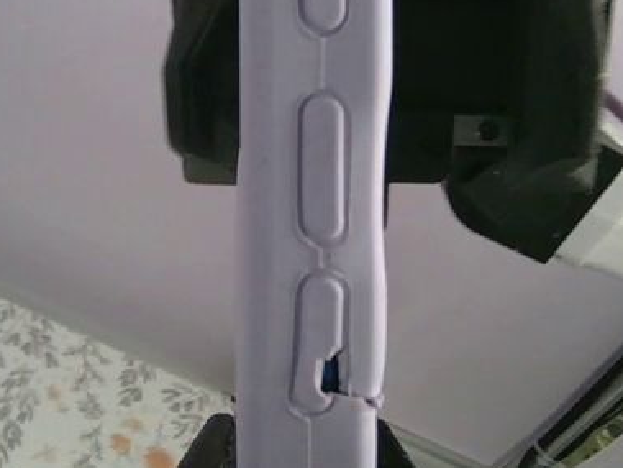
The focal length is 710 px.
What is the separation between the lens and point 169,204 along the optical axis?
0.68 m

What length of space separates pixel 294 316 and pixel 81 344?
65.3cm

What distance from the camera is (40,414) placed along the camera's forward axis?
582 mm

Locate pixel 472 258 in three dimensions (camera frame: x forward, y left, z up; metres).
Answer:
(0.739, -0.165, -0.024)

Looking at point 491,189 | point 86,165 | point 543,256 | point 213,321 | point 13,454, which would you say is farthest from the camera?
point 213,321

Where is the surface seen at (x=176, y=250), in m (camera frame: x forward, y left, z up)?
(0.709, 0.136, -0.016)

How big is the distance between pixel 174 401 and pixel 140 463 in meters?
0.09

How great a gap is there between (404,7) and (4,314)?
0.57 metres

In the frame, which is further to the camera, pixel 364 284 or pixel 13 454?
pixel 13 454

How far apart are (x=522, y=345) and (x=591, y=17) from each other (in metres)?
0.72

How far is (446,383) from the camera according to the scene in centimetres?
82.6

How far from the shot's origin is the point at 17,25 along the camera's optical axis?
1.919ft

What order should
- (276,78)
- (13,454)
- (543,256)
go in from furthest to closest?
1. (13,454)
2. (543,256)
3. (276,78)

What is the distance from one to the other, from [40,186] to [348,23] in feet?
2.16

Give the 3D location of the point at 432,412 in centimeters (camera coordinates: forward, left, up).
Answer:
(84.8, -14.0, -20.8)

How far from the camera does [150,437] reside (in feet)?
2.07

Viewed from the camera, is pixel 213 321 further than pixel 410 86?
Yes

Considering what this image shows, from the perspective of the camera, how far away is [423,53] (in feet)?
0.59

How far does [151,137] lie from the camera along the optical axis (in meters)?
0.64

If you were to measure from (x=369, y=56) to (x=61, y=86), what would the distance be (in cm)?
61.1

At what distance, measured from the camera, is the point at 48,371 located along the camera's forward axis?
24.38 inches

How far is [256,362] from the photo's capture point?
6.2 centimetres
